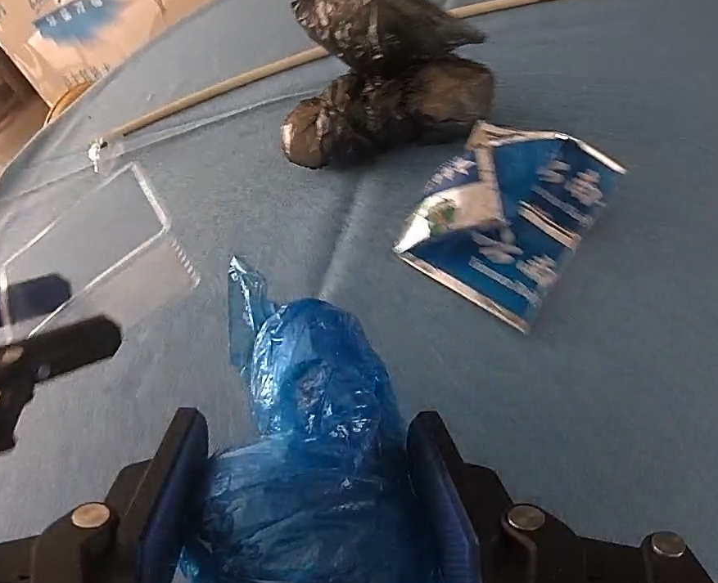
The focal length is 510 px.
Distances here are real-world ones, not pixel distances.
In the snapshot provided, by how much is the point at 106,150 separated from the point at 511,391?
35.7 cm

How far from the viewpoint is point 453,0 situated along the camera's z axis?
1.170 ft

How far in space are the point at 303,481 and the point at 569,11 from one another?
0.366 m

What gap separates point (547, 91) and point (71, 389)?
0.319 m

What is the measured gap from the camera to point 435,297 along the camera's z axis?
0.689 feet

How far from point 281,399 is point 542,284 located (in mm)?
126

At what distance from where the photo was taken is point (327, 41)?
0.224 metres

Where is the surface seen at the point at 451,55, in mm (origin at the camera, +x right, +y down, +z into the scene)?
(50, -120, 235)

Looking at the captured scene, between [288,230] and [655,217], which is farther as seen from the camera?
[288,230]

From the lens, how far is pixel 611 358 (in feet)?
0.564

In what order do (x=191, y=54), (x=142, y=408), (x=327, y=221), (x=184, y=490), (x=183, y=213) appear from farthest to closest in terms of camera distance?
(x=191, y=54), (x=183, y=213), (x=327, y=221), (x=142, y=408), (x=184, y=490)

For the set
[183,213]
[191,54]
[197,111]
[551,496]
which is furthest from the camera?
[191,54]

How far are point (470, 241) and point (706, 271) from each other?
0.354 feet

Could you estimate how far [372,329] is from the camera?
210 millimetres

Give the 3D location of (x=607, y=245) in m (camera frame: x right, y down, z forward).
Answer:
(0.108, -0.019, 0.198)

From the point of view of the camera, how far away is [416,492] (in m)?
0.106

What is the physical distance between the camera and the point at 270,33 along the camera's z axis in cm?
41.9

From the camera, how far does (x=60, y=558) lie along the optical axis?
0.194 feet

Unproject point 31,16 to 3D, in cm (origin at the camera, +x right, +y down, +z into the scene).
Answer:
(-94.5, -82.4, 108.8)

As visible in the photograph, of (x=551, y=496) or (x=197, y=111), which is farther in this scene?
(x=197, y=111)

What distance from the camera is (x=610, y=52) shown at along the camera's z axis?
0.886 feet

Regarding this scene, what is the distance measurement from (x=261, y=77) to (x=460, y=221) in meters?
0.243

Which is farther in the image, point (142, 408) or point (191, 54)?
point (191, 54)
